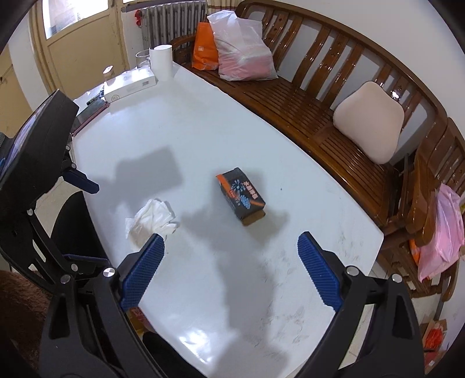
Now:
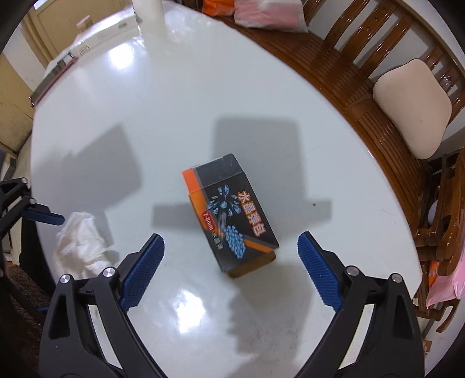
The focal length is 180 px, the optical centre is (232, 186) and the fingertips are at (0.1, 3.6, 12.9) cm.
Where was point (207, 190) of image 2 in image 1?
[229, 182]
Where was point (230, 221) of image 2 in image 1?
[241, 193]
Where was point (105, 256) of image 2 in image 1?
[172, 223]
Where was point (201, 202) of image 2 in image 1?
[227, 186]
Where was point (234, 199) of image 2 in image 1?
[242, 184]
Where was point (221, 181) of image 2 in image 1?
[235, 178]
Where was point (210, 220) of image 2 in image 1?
[233, 193]
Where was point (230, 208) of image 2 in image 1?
[241, 188]
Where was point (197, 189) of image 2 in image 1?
[225, 182]
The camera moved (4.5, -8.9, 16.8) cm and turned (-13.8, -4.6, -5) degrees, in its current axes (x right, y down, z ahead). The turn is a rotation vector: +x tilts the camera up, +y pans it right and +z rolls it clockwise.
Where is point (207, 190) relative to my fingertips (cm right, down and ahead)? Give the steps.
Match in image 1: (229, 182)
Lens distortion: small
Without the rotation = (229, 182) rotated by (13.8, 4.6, 5) degrees = (246, 138)
Disparity in y = 138 - 190 = -52 px
Pixels from centre = 138 - 186 = -48 px
Depth = (focal length * move down - pixels from centre * move ahead) / disparity = (180 * (-8.9) - (-48) * 16.8) / (-52) = (-1602 - (-806.4)) / (-52) = -795.6 / (-52) = 15.3 cm
Right of the camera = (x - centre x) * depth / focal length = (207 - 232) * 15.3 / 180 = -2.1 cm
Down from the camera = (y - centre y) * depth / focal length = (190 - 186) * 15.3 / 180 = 0.3 cm
Offset = (right, down, depth) - fingertips = (-2.1, 0.3, 15.3) - (0.1, 3.6, 12.9) = (-2.2, -3.3, 2.4) cm
Would the fingertips close on that exact spot? no
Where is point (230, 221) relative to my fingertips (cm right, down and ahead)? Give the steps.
Match in image 1: (241, 193)
Lens distortion: small
Without the rotation = (241, 193) rotated by (13.8, 4.6, 5) degrees = (257, 150)
Disparity in y = 150 - 221 = -71 px
Pixels from centre = 150 - 186 = -36 px
Depth = (focal length * move down - pixels from centre * move ahead) / disparity = (180 * (-8.9) - (-36) * 16.8) / (-71) = (-1602 - (-604.8)) / (-71) = -997.2 / (-71) = 14.0 cm
Right of the camera = (x - centre x) * depth / focal length = (230 - 232) * 14.0 / 180 = -0.2 cm
Down from the camera = (y - centre y) * depth / focal length = (221 - 186) * 14.0 / 180 = 2.7 cm
Offset = (right, down, depth) - fingertips = (-0.2, 2.7, 14.0) - (0.1, 3.6, 12.9) = (-0.3, -0.9, 1.1) cm
Would the fingertips close on that exact spot? maybe
